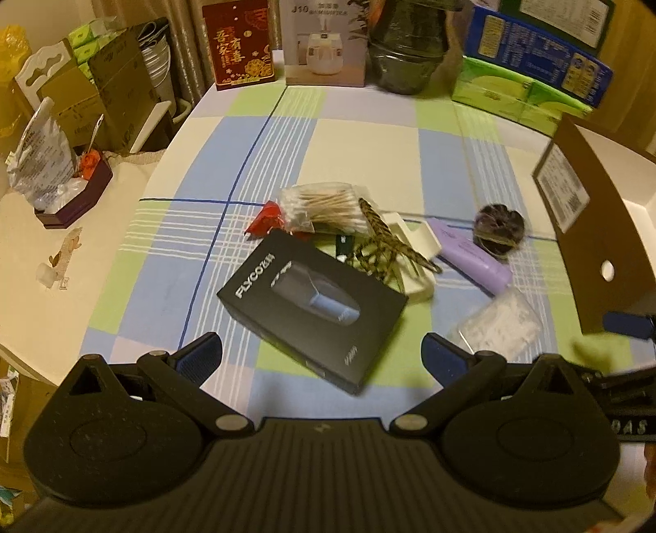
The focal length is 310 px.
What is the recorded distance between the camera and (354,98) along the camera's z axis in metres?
0.436

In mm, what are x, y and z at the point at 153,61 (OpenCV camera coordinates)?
(-738, -870, 977)

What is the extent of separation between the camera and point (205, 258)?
29.1 cm

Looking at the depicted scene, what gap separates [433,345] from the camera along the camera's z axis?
0.121 m

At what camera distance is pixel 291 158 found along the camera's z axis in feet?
1.187

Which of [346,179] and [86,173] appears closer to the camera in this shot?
[346,179]

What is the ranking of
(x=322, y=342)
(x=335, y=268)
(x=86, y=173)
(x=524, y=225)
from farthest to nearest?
(x=86, y=173)
(x=524, y=225)
(x=335, y=268)
(x=322, y=342)

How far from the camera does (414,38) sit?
1.141 ft

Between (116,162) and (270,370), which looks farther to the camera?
(116,162)

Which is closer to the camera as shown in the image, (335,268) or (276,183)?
(335,268)

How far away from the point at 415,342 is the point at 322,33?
1.439 ft

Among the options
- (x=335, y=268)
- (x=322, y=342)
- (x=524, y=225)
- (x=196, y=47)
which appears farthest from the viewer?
(x=196, y=47)

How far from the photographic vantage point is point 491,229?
0.882 ft

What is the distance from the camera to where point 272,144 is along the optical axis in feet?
1.236

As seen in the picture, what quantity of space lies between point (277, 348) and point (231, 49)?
44.8 centimetres

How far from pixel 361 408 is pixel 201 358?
0.150m

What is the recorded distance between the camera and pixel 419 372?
0.756 feet

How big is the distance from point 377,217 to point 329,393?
156mm

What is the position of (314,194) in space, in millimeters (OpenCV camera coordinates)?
(-6, -60, 277)

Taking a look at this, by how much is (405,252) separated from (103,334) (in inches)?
11.79

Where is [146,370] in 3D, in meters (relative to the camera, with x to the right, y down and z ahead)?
(-0.054, 0.034, 0.078)

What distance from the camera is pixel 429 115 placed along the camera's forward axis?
16.36 inches

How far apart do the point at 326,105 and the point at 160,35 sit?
1159mm
